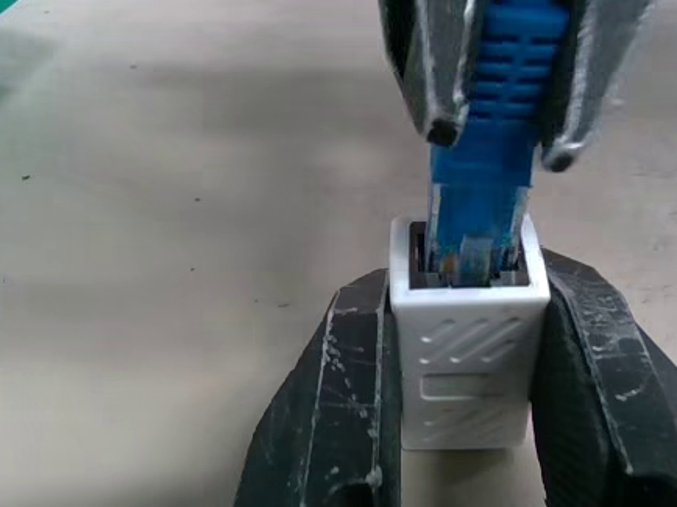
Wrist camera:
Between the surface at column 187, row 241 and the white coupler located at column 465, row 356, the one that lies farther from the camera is the surface at column 187, row 241.
